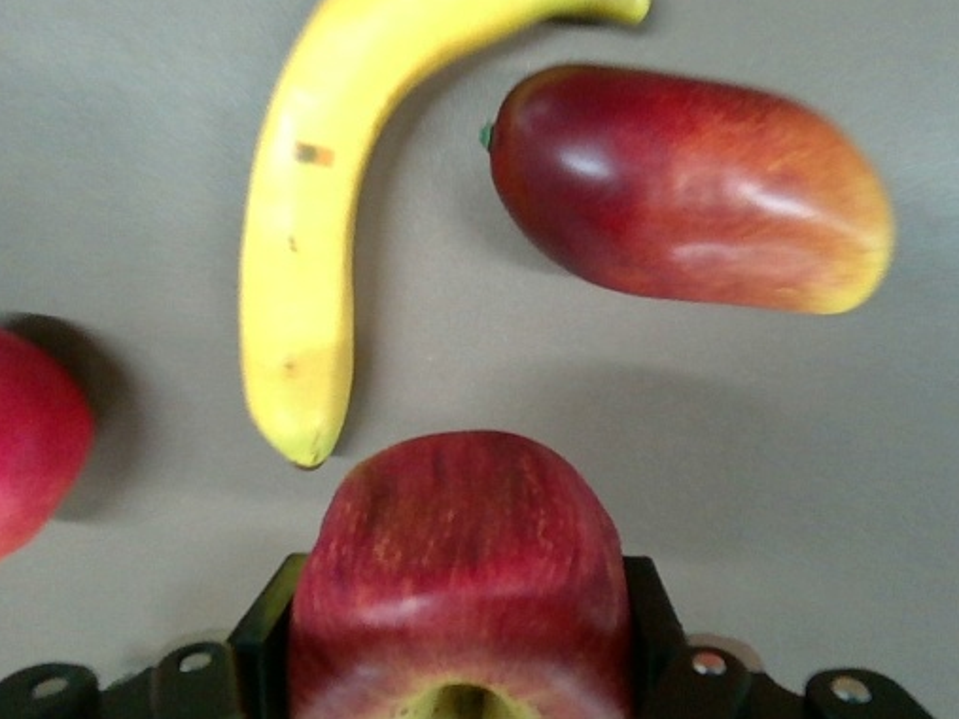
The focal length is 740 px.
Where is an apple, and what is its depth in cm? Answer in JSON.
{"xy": [460, 615], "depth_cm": 11.3}
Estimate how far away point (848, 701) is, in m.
0.102
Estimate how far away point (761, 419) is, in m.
0.263
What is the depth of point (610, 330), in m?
0.257
